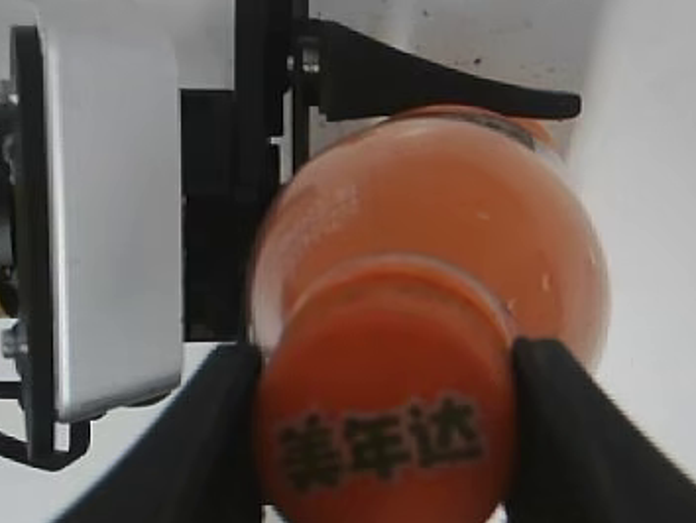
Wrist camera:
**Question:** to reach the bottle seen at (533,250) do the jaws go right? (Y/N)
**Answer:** Y

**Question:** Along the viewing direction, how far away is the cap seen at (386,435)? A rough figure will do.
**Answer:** Maybe 97 mm.

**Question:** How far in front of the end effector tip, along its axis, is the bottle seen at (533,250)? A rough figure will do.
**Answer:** Looks like 22 mm.

